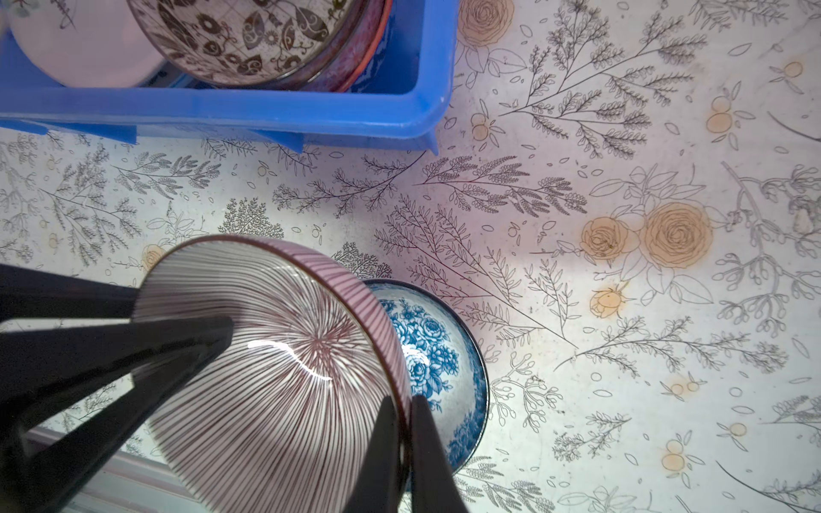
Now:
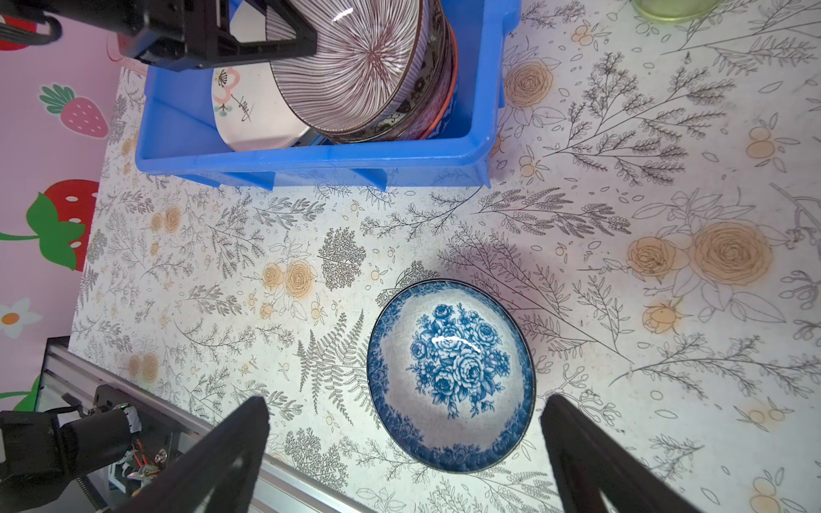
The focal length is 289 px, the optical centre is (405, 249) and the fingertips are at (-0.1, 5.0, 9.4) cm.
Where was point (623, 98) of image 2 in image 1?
[592, 47]
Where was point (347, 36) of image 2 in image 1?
out of view
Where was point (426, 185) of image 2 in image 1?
[357, 146]
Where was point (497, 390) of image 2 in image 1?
[444, 389]
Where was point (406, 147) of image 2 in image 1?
[322, 102]
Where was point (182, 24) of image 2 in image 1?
out of view
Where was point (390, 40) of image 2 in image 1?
out of view
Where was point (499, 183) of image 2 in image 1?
[447, 147]
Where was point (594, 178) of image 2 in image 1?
[553, 146]
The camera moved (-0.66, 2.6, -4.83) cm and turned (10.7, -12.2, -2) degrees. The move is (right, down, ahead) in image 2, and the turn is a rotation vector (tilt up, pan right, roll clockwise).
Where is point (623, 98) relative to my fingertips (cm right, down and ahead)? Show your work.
In image 1: (592, 47)
Lens distortion: small
With the camera's turn undone = (592, 47) rotated by (-10.7, 12.2, 2) degrees = (672, 100)
Shift in x = 672 − 623 = 49 px
Pixels from centre = 672 − 405 = 267 px
Depth = (focal length × move right − pixels from centre × move ahead) / shift = (289 × (-0.66) − 267 × (-4.83)) / 49 = (-190.74 − (-1289.61)) / 49 = 1098.87 / 49 = 22.4 cm
Right of the camera ≈ 17.0 cm
Down from the camera ≈ -11.0 cm
Offset = (right, down, depth) − fingertips = (17.0, -11.0, 22.4) − (-0.1, 5.0, 9.4) = (17.1, -16.0, 13.0) cm
Between the fingers? no
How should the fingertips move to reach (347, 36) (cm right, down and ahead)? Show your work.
In image 1: out of view, so can't triangulate
Depth by eye ≈ 20.7 cm
Right of the camera ≈ -4.2 cm
Down from the camera ≈ -14.4 cm
Offset = (right, down, depth) − fingertips = (-4.2, -14.4, 20.7) − (-0.1, 5.0, 9.4) = (-4.1, -19.4, 11.3) cm
Between the fingers? no
